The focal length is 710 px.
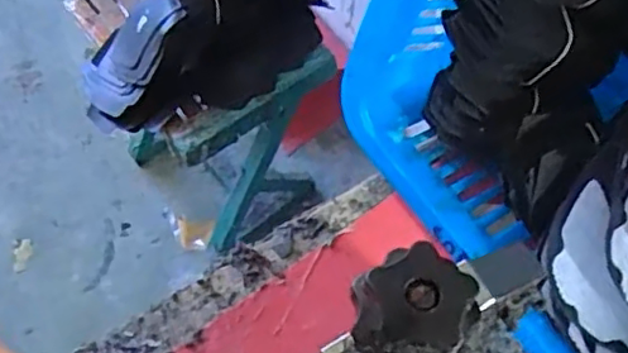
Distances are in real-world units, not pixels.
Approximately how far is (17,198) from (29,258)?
0.131m

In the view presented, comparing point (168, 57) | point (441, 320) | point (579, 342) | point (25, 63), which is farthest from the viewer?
point (25, 63)

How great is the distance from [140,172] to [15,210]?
261 millimetres

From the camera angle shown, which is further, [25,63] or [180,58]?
[25,63]

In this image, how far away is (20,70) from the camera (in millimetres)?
1477

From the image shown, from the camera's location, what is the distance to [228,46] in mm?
878

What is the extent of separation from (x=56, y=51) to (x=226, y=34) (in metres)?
0.759

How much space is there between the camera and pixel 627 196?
1.637ft

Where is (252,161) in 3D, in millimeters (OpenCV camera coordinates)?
(-99, -24, 1131)

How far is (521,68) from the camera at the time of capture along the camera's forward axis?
0.551 meters

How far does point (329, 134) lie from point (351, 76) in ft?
2.777

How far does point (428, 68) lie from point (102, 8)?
56.3 centimetres

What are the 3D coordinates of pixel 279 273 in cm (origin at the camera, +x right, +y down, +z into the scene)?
(-2.8, 7.9, 58.1)

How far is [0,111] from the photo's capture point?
1435 millimetres

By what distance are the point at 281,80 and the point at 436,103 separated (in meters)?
0.357

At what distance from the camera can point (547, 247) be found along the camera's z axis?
1.711 feet

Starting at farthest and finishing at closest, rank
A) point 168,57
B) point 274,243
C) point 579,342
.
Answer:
point 168,57 → point 274,243 → point 579,342

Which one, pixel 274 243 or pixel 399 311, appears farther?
pixel 274 243

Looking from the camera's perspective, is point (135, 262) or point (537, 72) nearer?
point (537, 72)

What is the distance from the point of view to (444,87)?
0.584 meters

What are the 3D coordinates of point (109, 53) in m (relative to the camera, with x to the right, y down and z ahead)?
(-0.261, -0.157, 0.894)

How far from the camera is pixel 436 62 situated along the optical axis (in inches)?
24.12

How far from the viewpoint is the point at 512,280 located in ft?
1.046
